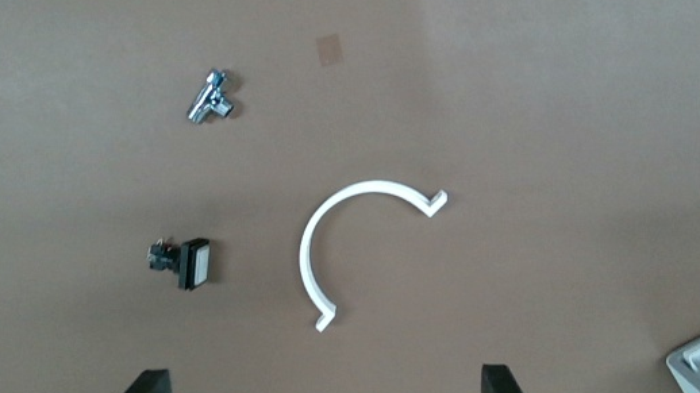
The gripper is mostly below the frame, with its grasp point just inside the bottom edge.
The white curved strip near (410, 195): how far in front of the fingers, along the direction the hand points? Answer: Around 0.381 meters forward.
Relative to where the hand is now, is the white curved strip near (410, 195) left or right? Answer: The white curved strip near (410, 195)? right.
